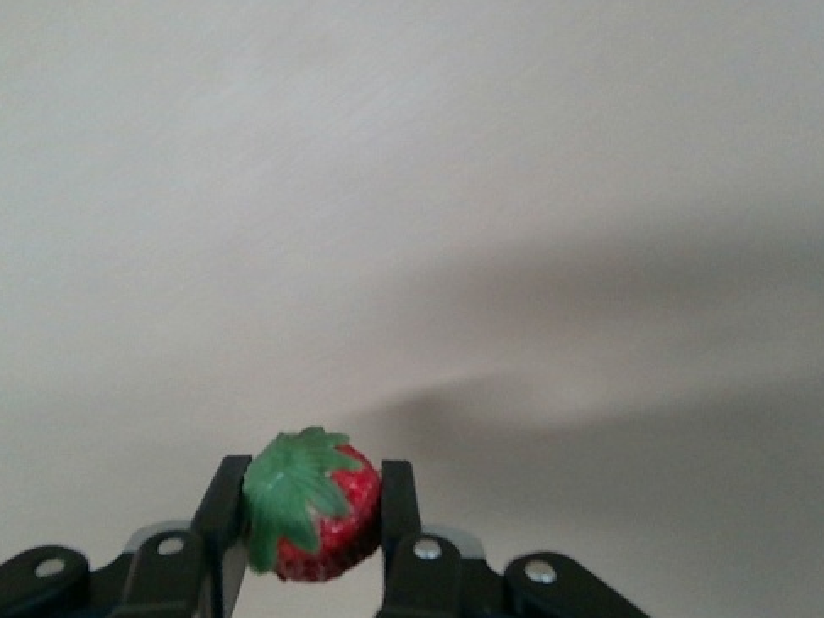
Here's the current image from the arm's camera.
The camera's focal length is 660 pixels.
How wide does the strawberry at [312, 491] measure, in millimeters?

28 millimeters

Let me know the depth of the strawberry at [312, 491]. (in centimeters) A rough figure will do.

13 centimeters

